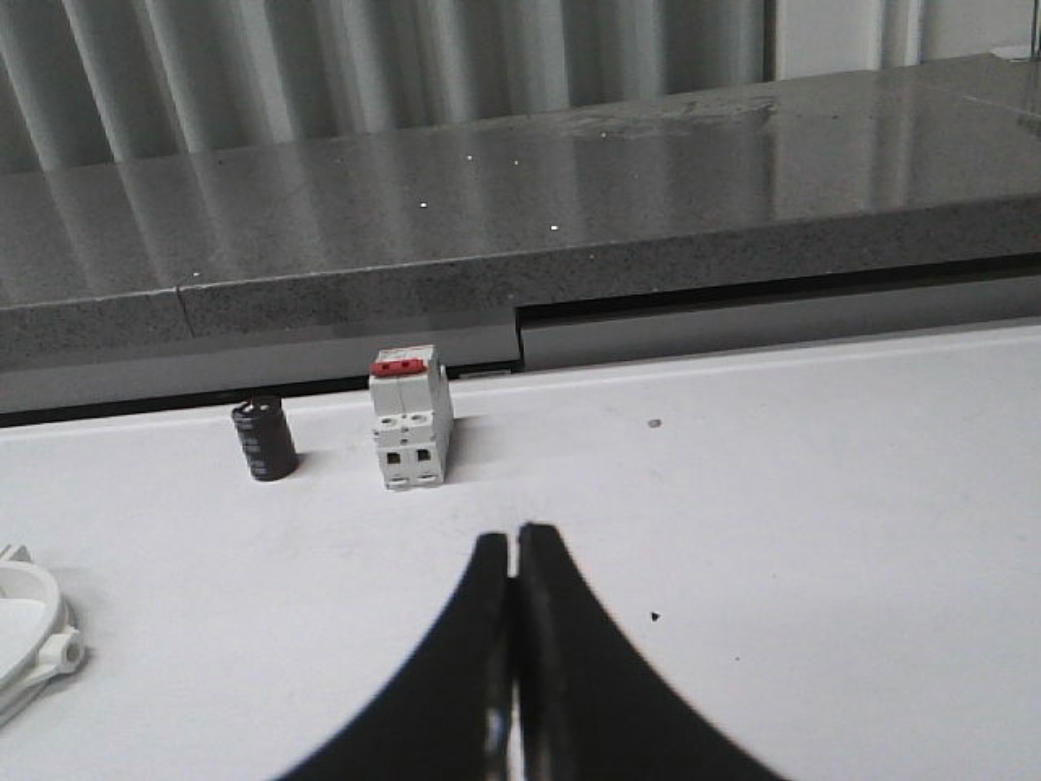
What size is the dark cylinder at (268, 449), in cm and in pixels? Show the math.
True span ≈ 5.2 cm
Edge pixels: (253, 399), (277, 479)
Apparent span = sqrt((277 - 253)^2 + (479 - 399)^2) = 84 px
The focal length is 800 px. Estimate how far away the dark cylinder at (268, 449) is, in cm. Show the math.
Depth = focal length * true span / apparent span = 800 * 5.2 / 84 = 49.5 cm
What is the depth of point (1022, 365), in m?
0.512
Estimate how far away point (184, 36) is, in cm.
99.6
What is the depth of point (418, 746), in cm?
6.5
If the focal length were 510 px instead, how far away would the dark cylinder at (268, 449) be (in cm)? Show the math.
Depth = focal length * true span / apparent span = 510 * 5.2 / 84 = 31.6 cm
